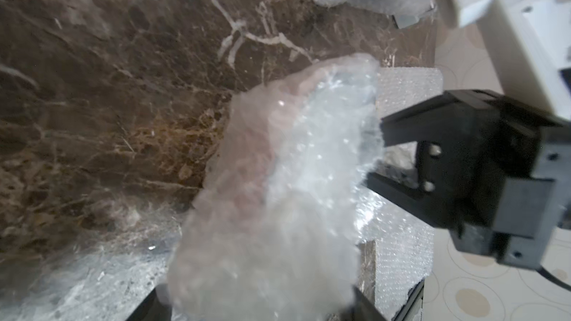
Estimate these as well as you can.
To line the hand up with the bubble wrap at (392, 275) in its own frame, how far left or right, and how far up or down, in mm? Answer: The gripper should go 238 mm to the right and 262 mm down.
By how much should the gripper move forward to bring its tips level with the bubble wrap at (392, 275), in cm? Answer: 22.3 cm in the pointing direction.
